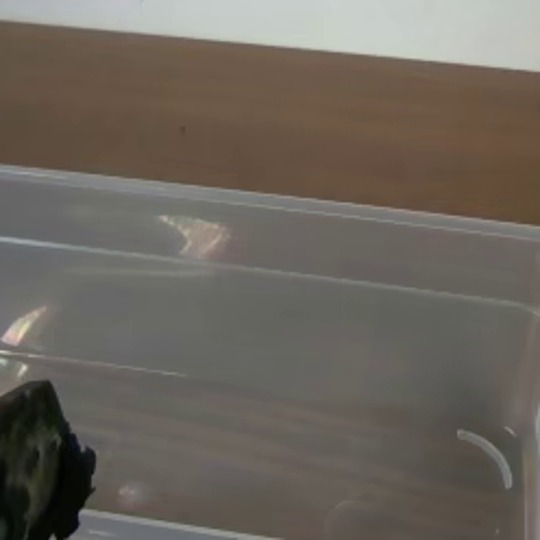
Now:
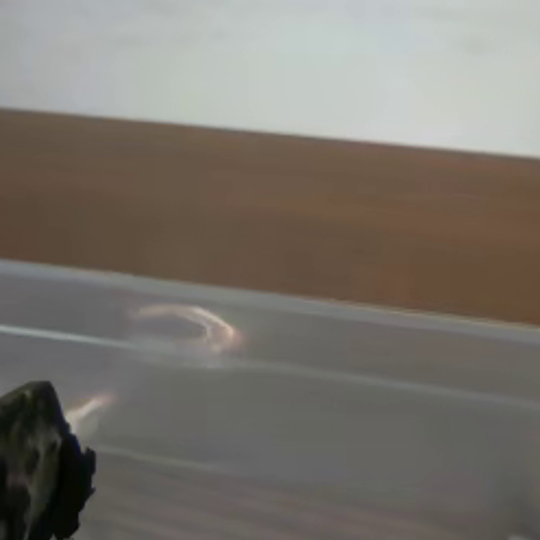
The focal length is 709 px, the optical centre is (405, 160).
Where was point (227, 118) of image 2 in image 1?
[170, 25]
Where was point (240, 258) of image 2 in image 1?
[183, 165]
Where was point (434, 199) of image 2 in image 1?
[386, 107]
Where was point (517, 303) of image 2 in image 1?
[469, 209]
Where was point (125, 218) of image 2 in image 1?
[60, 126]
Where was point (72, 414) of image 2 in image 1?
[2, 320]
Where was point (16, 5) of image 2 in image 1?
out of view
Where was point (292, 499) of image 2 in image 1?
[236, 400]
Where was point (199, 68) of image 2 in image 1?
out of view
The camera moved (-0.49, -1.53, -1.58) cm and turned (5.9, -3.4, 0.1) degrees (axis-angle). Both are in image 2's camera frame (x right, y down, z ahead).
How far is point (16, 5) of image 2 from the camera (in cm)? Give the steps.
In image 1: out of view, so can't triangulate
Depth ~ 69.3 cm
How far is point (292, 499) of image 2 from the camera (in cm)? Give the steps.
In image 1: (236, 400)
Lens distortion: small
Without the rotation = (236, 400) rotated by (-5.9, 3.4, -0.1) degrees = (274, 481)
Shift in x = 274 - 292 = -18 px
Pixels from centre = 274 - 405 = -131 px
Depth = (focal length * move right - pixels from centre * move ahead) / shift = (709 * (-0.49) - (-131) * (-1.58)) / (-18) = (-347.41 - 206.98) / (-18) = -554.39 / (-18) = 30.8 cm
